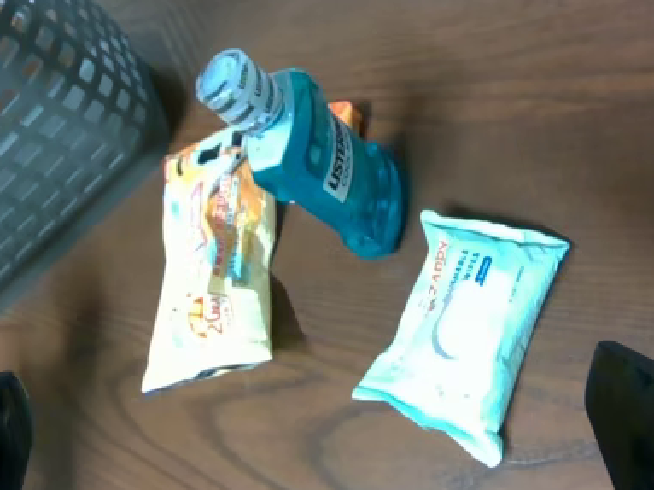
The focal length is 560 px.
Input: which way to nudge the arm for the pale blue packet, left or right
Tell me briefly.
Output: Right, judging by the image.
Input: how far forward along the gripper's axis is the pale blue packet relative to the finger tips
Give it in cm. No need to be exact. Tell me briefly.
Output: About 16 cm, forward only.
